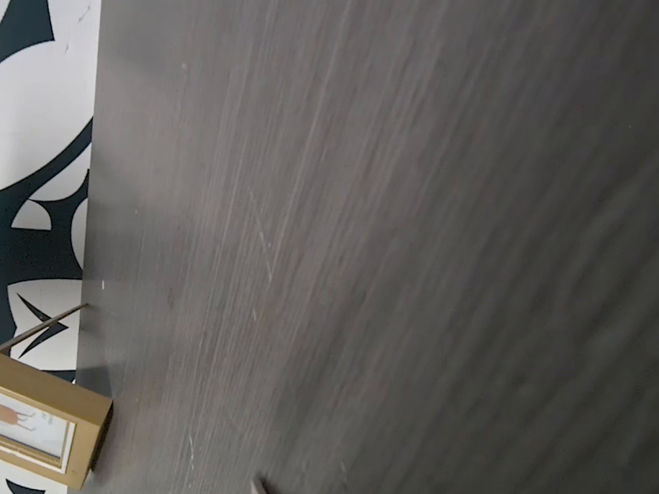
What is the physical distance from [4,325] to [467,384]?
551 millimetres

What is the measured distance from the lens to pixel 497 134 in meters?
0.074

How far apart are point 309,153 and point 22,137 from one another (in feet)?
1.330

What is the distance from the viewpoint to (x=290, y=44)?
12.3 cm

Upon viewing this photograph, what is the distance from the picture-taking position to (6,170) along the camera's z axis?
1.348ft

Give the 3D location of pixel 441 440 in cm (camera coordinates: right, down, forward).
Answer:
(1.7, 2.9, 7.7)

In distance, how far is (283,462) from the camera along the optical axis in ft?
0.381

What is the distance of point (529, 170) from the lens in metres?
0.069

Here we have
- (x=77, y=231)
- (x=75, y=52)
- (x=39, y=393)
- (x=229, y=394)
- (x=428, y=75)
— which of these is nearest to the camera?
(x=428, y=75)

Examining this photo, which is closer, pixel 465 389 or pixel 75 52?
pixel 465 389

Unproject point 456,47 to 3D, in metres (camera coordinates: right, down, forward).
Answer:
(0.018, -0.027, 0.081)

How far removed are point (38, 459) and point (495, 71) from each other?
0.435 metres

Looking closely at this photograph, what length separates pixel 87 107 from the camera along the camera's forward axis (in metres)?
0.422

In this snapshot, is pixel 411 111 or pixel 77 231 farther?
pixel 77 231

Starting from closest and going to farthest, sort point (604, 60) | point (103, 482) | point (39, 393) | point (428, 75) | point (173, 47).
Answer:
point (604, 60) < point (428, 75) < point (173, 47) < point (39, 393) < point (103, 482)

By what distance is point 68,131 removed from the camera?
0.424m

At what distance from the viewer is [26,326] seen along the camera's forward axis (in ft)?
1.591

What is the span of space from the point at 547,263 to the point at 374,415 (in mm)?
40

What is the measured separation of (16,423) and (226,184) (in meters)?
0.313

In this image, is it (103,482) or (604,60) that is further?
(103,482)

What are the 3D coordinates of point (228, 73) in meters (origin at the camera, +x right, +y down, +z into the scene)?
(-0.033, -0.049, 0.153)

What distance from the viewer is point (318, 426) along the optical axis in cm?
10.5
